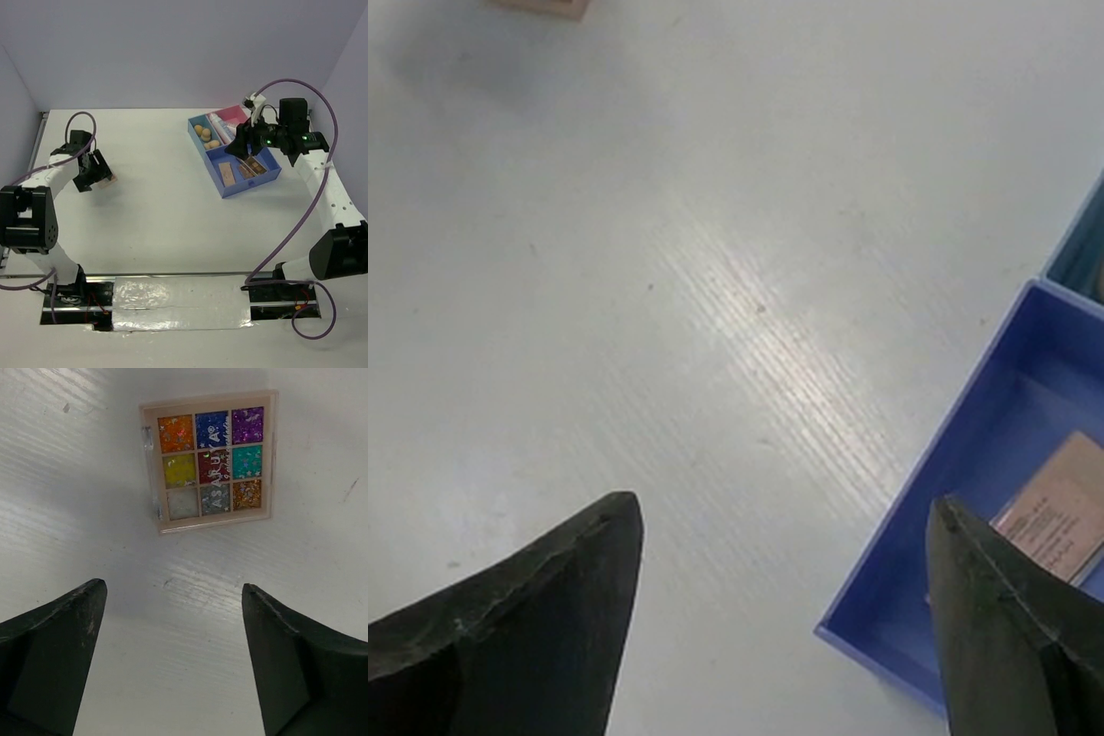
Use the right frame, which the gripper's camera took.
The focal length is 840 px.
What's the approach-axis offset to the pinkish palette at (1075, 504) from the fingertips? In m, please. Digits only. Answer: 0.125
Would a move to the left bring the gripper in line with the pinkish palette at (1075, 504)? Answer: No.
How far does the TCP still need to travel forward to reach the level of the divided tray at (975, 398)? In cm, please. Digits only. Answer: 15.0
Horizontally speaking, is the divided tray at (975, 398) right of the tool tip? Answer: Yes.
